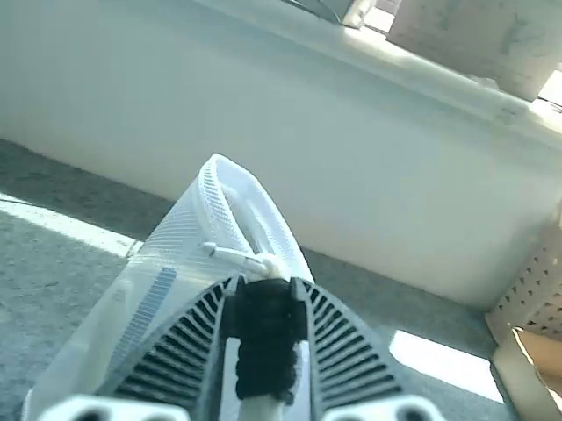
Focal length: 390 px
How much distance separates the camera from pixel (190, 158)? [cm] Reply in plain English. Relative to the camera, pixel (190, 158) sits at a depth of 49.3 centimeters.
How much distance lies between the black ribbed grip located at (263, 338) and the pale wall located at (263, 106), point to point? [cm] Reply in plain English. The estimated distance from the pale wall located at (263, 106) to the black ribbed grip located at (263, 338) is 36.9 centimeters.
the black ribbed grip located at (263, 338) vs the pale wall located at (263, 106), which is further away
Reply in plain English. Checking the black ribbed grip located at (263, 338) against the pale wall located at (263, 106), the farther from the camera turns out to be the pale wall.
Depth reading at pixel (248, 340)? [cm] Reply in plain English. Pixel (248, 340) sits 11.6 centimeters from the camera.
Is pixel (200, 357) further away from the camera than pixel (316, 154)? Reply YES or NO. NO
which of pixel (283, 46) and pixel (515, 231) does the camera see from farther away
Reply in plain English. When pixel (283, 46) and pixel (515, 231) are compared by camera distance, the farther is pixel (515, 231).
